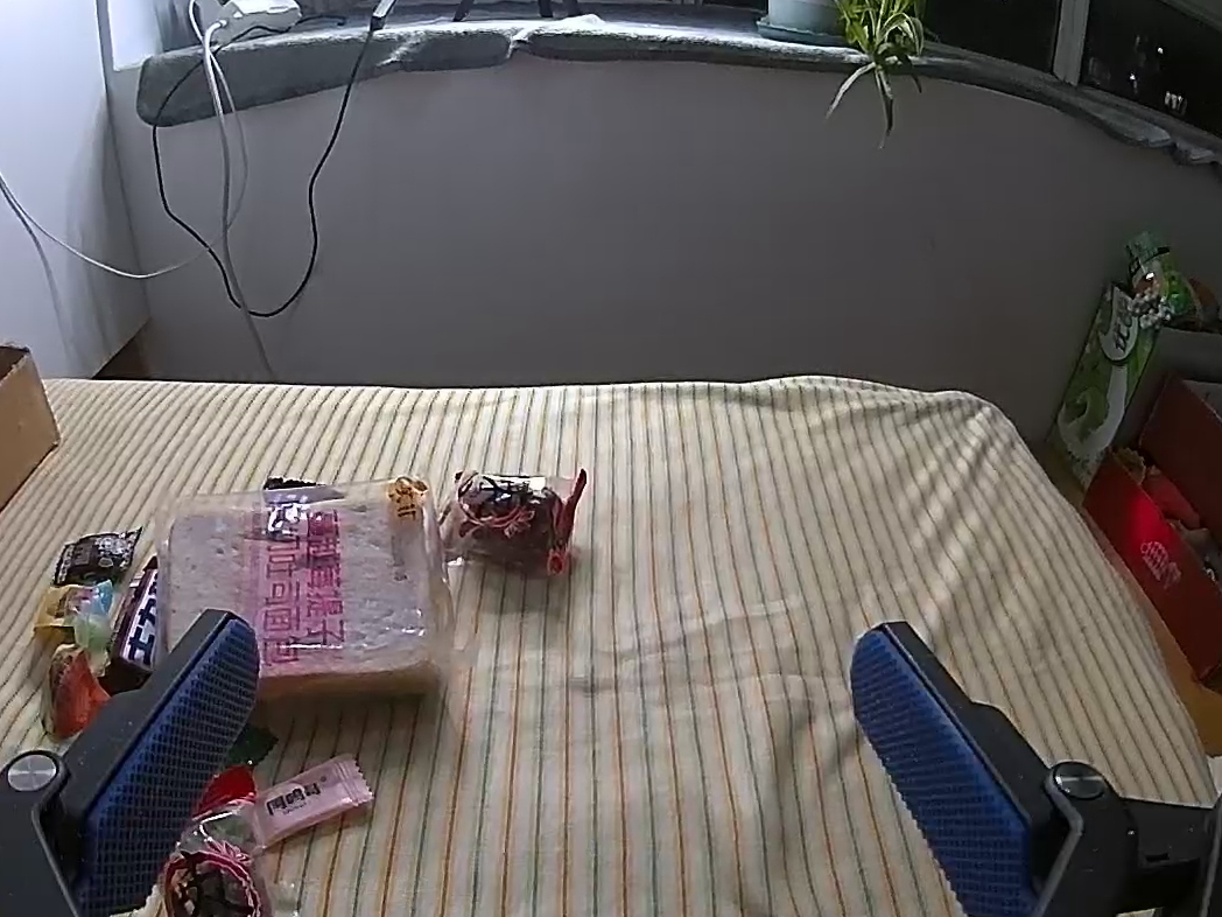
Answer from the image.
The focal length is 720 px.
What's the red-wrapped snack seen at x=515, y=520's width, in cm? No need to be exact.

5 centimeters or so.

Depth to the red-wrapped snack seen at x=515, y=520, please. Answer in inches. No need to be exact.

It's about 12 inches away.

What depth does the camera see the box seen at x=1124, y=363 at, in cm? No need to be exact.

The depth is 64 centimeters.

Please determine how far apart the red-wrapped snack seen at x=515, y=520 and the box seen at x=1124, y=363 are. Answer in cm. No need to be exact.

Around 78 centimeters.

